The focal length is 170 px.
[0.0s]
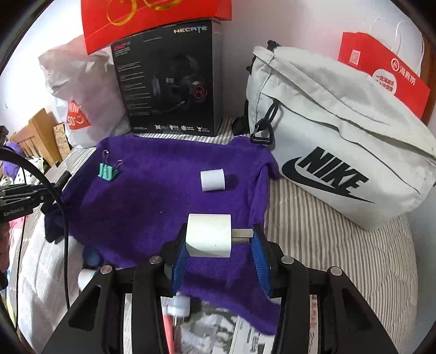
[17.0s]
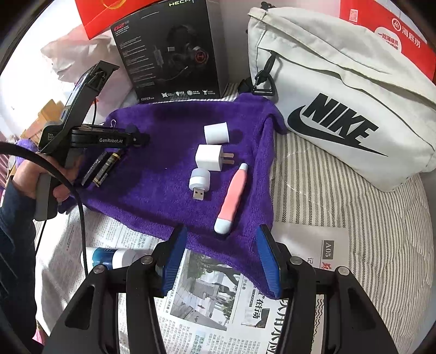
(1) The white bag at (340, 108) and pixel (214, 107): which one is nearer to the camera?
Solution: The white bag at (340, 108).
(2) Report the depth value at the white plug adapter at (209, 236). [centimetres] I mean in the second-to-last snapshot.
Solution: 9.9 cm.
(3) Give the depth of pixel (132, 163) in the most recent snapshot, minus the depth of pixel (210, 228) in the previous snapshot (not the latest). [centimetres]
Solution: 13.9 cm.
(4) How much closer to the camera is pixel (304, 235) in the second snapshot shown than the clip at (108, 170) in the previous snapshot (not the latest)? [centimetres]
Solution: 9.8 cm.
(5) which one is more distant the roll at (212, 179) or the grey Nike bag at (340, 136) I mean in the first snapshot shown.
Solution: The roll.
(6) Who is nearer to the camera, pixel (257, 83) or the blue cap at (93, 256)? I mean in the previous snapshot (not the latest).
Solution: The blue cap at (93, 256).
